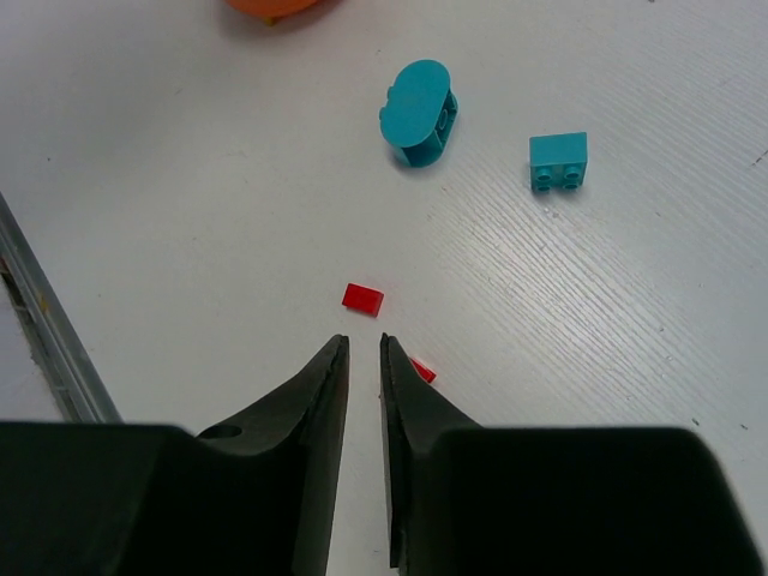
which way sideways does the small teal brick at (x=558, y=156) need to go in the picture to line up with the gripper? Left.
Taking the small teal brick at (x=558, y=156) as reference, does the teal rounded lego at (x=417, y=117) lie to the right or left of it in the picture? Left.
